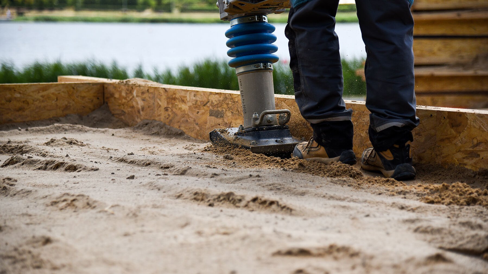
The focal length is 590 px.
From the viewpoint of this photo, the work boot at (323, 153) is 2.40m away.
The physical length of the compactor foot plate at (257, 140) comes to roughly 0.39m.
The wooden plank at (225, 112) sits 3.07m from the camera.
